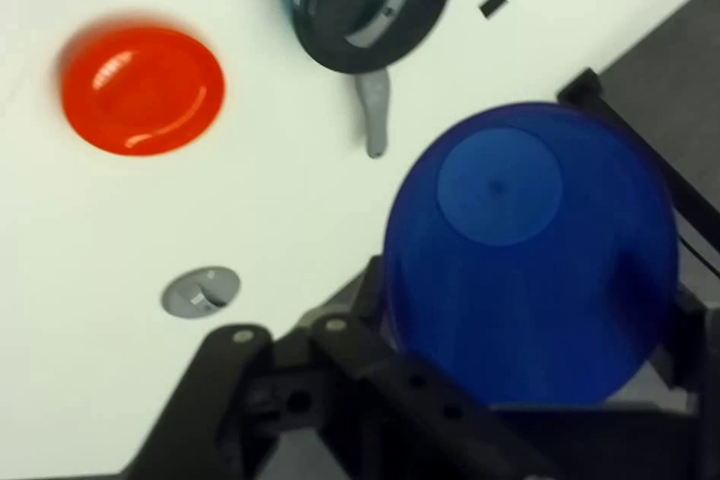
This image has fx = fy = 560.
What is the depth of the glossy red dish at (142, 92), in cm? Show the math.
Real size ≈ 8.9 cm
Opposite edges: (141, 19), (141, 156)
Apparent size = 156 - 19 = 137 px
Distance from the camera = focal length * real size / apparent size = 560 * 8.9 / 137 = 36.4 cm
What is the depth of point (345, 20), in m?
0.350
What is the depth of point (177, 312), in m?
0.530
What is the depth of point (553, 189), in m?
0.163
